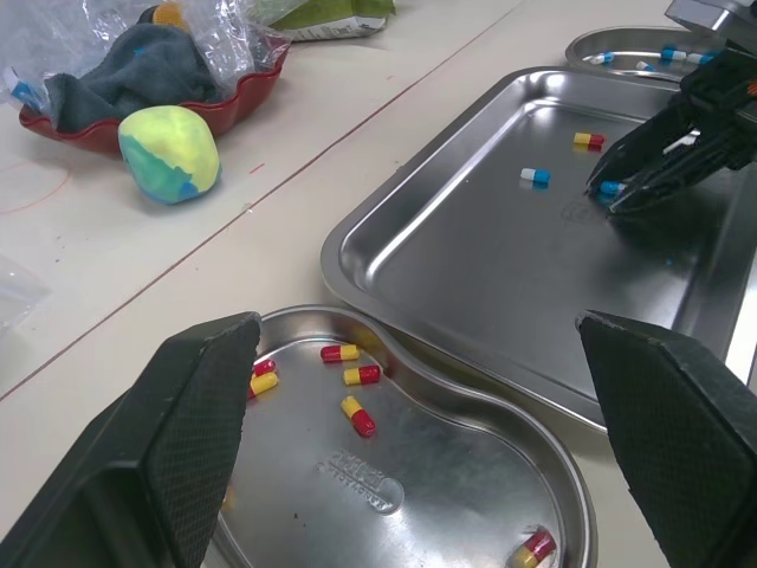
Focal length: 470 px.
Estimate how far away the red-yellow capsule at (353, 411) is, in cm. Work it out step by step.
True size: about 2.0 cm
Opposite edges: (344, 398), (371, 434)
Size in the image = sqrt((371 - 344)^2 + (434 - 398)^2) = 45 px
Distance = focal length * true size / size in the image = 470 * 2.0 / 45 = 20.9 cm
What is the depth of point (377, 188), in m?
0.30
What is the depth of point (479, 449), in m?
0.19
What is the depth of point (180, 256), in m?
0.30
